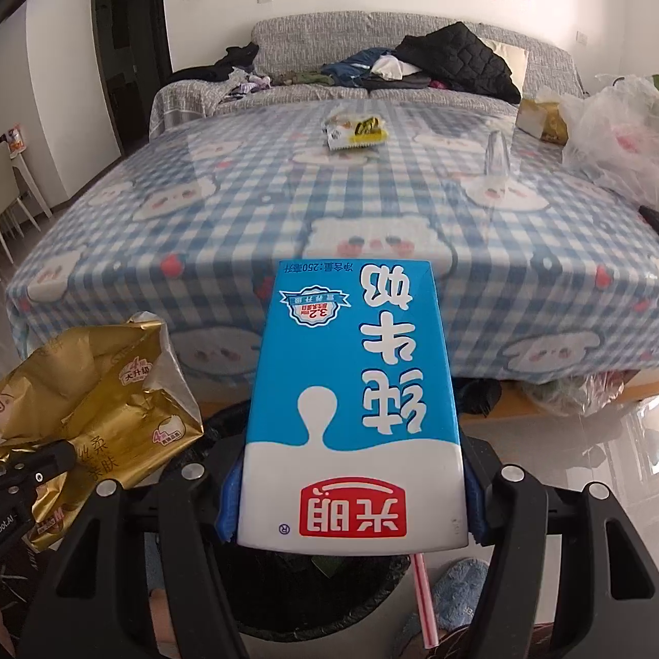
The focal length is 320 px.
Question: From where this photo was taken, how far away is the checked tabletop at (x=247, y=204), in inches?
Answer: 9.8

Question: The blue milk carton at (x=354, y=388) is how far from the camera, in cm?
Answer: 9.4

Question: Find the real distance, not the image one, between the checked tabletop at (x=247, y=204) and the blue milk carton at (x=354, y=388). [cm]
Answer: 22.2

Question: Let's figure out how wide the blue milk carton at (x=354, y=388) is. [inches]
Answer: 2.4

